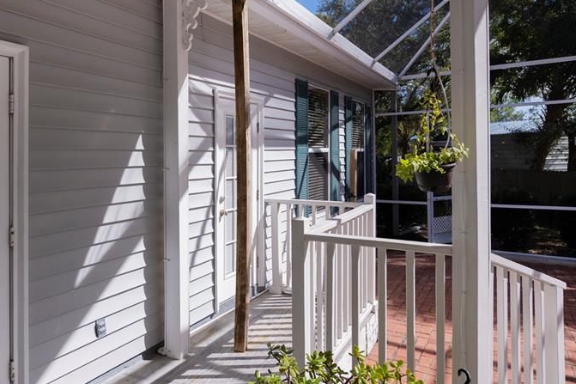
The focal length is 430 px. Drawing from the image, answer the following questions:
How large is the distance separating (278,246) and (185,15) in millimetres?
2642

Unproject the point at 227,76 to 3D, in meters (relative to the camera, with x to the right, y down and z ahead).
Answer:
(-0.61, -1.17, 4.22)

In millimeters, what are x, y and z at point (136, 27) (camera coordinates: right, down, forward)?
(-1110, -1212, 2957)

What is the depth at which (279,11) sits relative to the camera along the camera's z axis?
3.94 m

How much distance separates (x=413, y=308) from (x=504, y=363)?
0.51 m

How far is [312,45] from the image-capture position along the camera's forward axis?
5.02m

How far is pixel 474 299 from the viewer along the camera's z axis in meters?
2.27

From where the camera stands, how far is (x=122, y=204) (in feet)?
9.55

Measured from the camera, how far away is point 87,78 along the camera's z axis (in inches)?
102

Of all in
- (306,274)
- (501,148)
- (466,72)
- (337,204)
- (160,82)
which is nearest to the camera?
(466,72)

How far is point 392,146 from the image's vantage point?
856 centimetres

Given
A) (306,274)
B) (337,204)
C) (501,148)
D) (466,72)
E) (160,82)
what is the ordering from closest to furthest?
(466,72)
(306,274)
(160,82)
(337,204)
(501,148)

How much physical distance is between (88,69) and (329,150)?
4272 mm

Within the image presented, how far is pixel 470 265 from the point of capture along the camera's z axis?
2283 mm

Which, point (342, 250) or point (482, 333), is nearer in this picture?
point (482, 333)

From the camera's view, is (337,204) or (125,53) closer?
(125,53)

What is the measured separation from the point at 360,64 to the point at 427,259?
127 inches

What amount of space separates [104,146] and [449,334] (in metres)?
3.32

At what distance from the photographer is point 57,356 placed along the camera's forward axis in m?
2.49

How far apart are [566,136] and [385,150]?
2781 mm

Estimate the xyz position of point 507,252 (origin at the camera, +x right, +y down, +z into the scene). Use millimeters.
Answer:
(3463, 933, 7485)

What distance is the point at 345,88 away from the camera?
718cm

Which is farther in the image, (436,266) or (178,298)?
(178,298)
